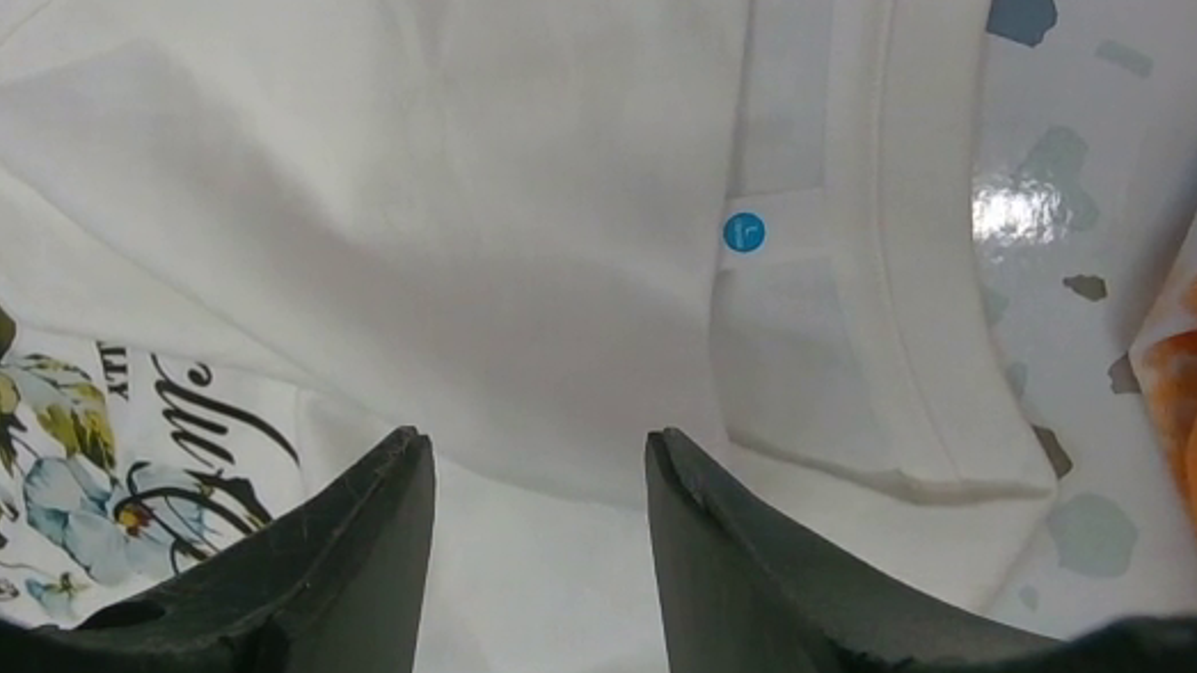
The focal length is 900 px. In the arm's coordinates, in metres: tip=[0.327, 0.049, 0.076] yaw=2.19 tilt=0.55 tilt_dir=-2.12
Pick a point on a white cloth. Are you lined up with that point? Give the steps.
White cloth: pixel (339, 88)
Where the gripper would land: (606, 313)
Offset right in the picture: about -0.061 m
Offset up in the picture: about 0.049 m
Picture right, in the arm's axes = (cos(yaw), sin(yaw)) = (cos(2.19), sin(2.19)) = (-0.580, 0.814)
Picture up, in the arm's axes = (-sin(yaw), cos(yaw)) = (-0.814, -0.580)
Move = offset right * picture right + offset up * picture up = -0.061 * (-0.580, 0.814) + 0.049 * (-0.814, -0.580) = (-0.005, -0.078) m
Target = tip + move = (0.327, 0.049) + (-0.005, -0.078) = (0.322, -0.029) m
Distance to move = sqrt((-0.005)^2 + (-0.078)^2) = 0.078 m
Lined up (within 0.02 m)? 0.078 >= 0.02, so no
